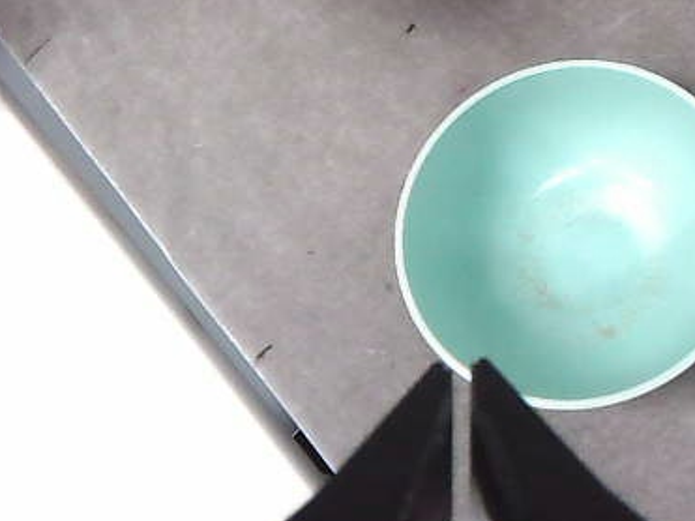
Prompt: The mint-green bowl at pixel (x=577, y=231) is how far from the camera?
[A] 16.7 cm [B] 32.1 cm
Response: [B]

Prompt: When you look at this picture and think about how far things are from the camera, which would you say is nearer, the point at (x=615, y=383) or the point at (x=469, y=518)?
[A] the point at (x=469, y=518) [B] the point at (x=615, y=383)
Response: [B]

Prompt: What's the depth of the point at (x=561, y=94) in this frame?
[A] 56.3 cm [B] 29.6 cm [C] 107.2 cm [D] 204.0 cm
Response: [B]

Prompt: Depth-wise, the point at (x=128, y=133) or the point at (x=688, y=119): which comes first?
[A] the point at (x=128, y=133) [B] the point at (x=688, y=119)
Response: [B]

